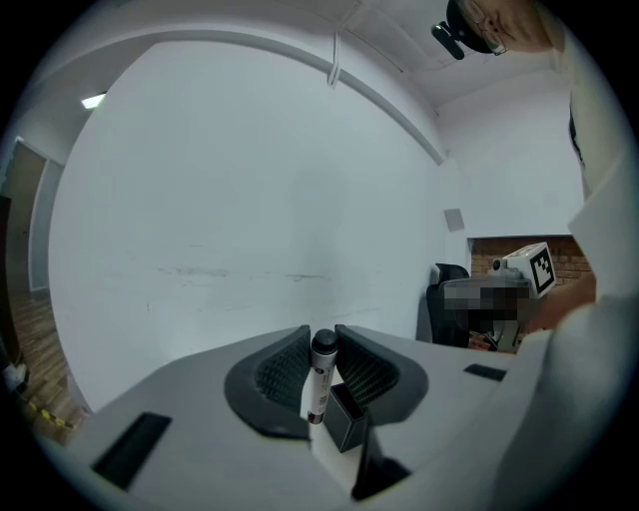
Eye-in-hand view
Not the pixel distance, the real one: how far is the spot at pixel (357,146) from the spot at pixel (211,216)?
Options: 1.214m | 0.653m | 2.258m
0.653m
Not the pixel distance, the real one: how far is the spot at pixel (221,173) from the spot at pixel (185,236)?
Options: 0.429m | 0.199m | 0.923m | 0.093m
0.199m
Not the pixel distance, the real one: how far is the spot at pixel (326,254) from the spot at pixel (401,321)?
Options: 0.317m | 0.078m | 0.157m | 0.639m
0.639m
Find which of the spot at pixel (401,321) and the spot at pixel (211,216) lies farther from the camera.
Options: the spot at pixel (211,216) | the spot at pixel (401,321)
the spot at pixel (401,321)
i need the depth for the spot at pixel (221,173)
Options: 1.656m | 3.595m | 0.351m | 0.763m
0.351m
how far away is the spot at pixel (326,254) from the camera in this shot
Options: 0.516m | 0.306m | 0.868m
0.516m
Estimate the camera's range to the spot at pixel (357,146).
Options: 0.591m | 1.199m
0.591m
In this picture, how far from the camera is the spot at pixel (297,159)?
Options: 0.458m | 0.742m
0.458m
